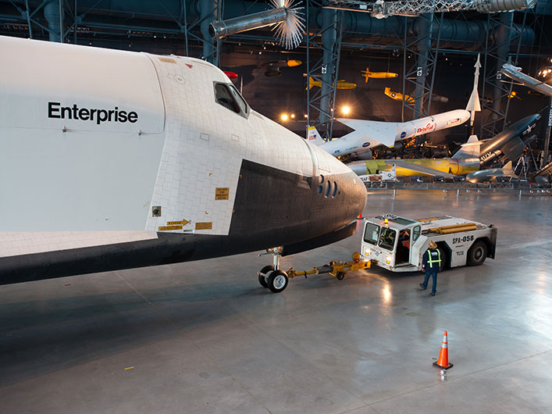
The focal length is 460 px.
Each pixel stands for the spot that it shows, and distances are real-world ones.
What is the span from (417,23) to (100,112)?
3668 centimetres

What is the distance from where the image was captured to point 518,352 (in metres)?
7.62

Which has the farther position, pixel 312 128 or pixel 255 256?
pixel 312 128

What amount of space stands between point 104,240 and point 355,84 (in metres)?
39.1

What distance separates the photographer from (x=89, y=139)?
232 inches

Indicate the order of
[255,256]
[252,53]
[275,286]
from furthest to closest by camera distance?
[252,53]
[255,256]
[275,286]

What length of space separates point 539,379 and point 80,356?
6.81 meters

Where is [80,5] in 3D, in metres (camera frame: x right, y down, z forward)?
(-11.68, -11.98, 27.07)

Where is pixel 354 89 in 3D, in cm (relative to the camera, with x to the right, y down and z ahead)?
(777, -1160, 4566)

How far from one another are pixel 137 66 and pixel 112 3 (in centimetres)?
2518

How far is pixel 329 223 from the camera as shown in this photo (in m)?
9.18

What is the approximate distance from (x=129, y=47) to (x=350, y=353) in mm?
34493

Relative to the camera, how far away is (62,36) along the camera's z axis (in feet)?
62.3

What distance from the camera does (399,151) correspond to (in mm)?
39457

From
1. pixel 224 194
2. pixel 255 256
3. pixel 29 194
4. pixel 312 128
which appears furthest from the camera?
pixel 312 128

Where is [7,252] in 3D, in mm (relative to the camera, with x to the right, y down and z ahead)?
(-3335, 567, 5613)

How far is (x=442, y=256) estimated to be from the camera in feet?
40.1

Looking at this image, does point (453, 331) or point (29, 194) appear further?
point (453, 331)

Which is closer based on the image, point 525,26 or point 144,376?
point 144,376

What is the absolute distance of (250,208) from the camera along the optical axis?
775cm

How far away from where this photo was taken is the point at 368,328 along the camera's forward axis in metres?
8.37

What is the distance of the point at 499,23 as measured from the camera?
40663mm

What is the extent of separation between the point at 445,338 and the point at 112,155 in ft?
17.7
